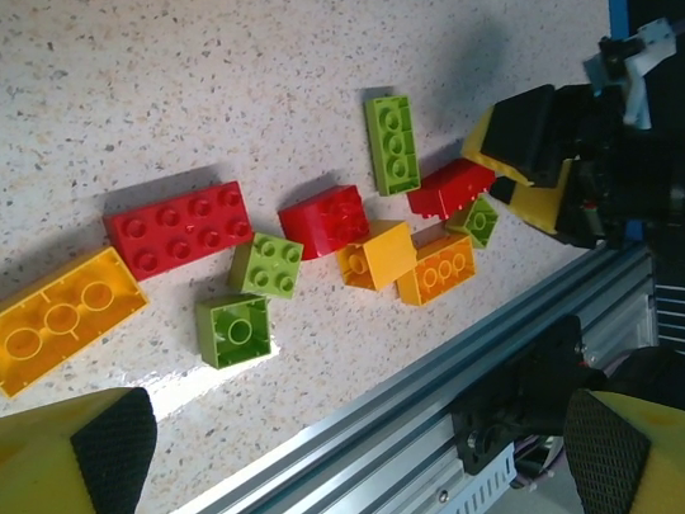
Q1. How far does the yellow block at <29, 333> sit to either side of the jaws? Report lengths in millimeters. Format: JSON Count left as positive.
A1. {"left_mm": 133}

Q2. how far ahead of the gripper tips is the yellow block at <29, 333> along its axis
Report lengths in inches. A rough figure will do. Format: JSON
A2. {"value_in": 3}

